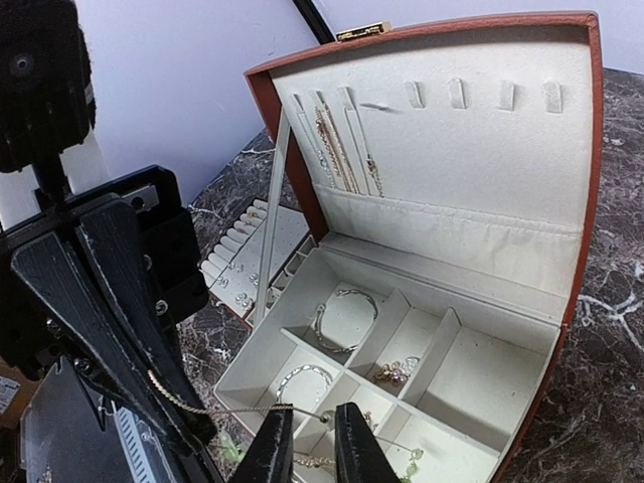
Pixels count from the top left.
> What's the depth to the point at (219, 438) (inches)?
The point at (219, 438) sits about 12.3 inches away.
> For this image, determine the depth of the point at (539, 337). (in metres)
Looks like 0.191 metres.
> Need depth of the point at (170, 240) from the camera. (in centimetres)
About 14.1 centimetres.
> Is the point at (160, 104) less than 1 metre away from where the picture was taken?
Yes.
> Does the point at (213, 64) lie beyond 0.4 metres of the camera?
Yes.
